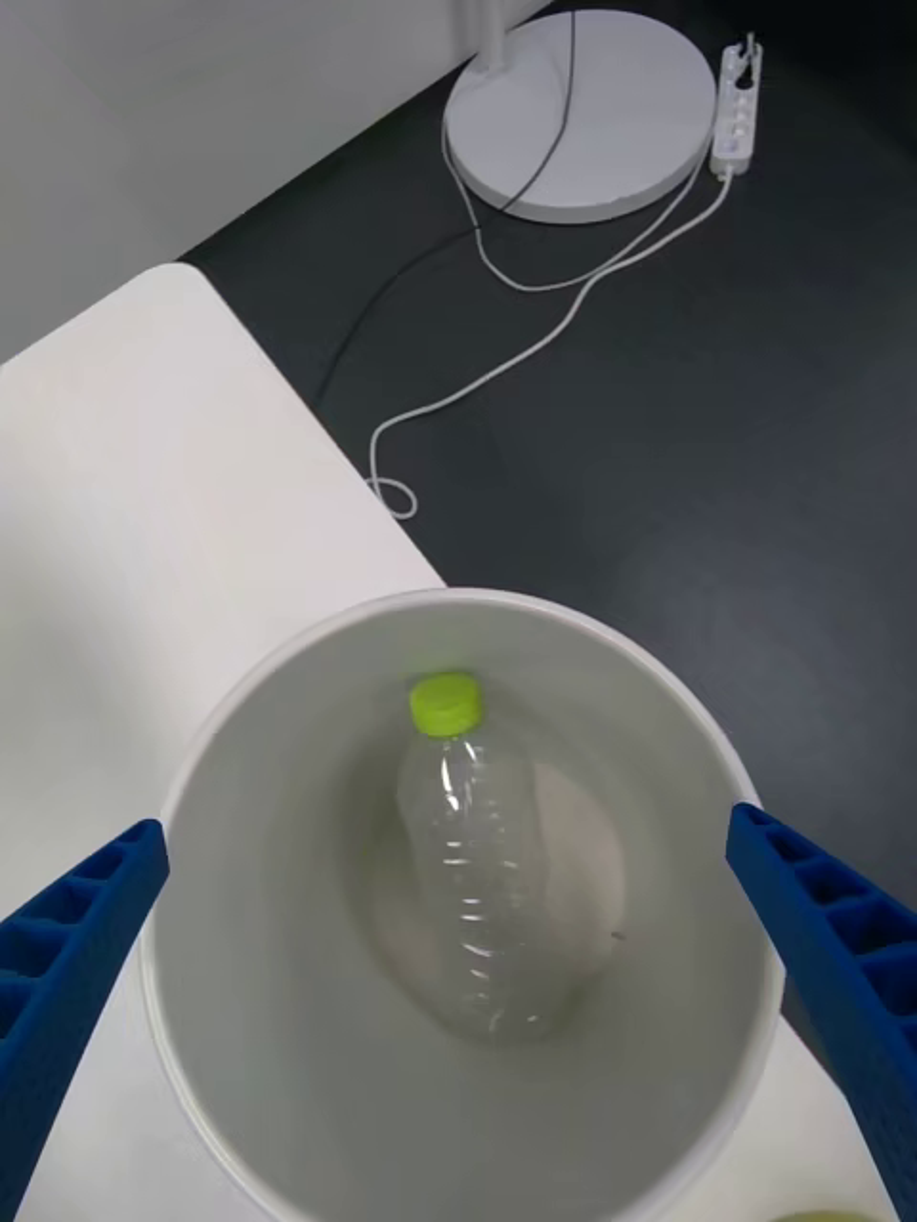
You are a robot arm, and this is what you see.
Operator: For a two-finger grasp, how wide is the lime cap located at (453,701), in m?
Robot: 0.031 meters
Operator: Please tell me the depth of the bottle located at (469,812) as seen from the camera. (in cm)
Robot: 34.1 centimeters
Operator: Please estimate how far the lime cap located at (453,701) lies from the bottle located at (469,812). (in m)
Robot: 0.059 meters
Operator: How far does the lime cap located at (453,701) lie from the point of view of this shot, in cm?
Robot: 31.7 centimeters
